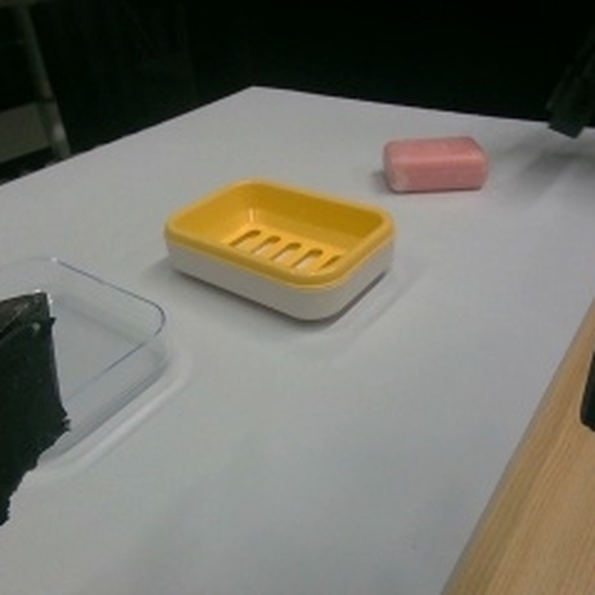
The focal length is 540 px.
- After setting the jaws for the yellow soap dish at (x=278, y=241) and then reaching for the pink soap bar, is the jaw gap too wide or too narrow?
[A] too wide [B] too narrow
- A
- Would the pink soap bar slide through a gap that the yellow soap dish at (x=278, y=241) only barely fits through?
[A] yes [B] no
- A
